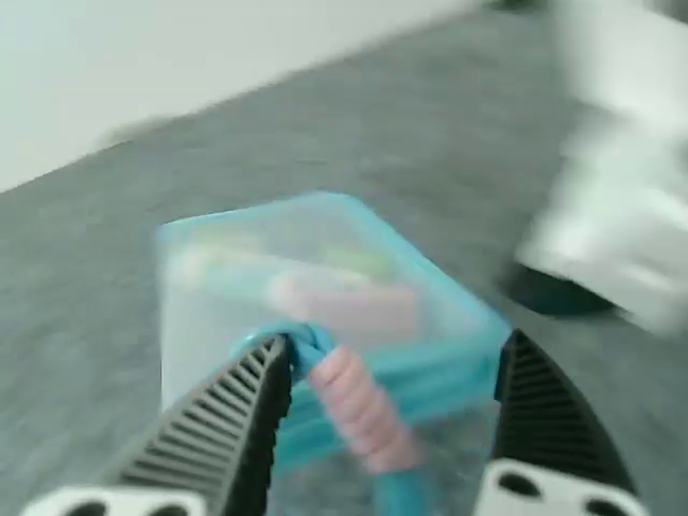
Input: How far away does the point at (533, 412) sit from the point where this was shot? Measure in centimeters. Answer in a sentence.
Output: From where the picture was taken, the point at (533, 412) is about 9.3 cm away.
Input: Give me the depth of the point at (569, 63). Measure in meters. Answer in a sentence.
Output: Seen from the camera, the point at (569, 63) lies at a depth of 0.428 m.
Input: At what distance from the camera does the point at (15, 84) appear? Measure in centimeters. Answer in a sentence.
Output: Seen from the camera, the point at (15, 84) lies at a depth of 37.0 cm.
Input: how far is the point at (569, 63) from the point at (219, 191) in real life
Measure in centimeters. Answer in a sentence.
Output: The actual distance between the point at (219, 191) and the point at (569, 63) is close to 32.1 cm.
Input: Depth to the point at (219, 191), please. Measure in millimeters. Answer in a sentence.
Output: The camera is separated from the point at (219, 191) by 368 mm.
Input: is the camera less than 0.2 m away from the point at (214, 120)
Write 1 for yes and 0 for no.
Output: 0
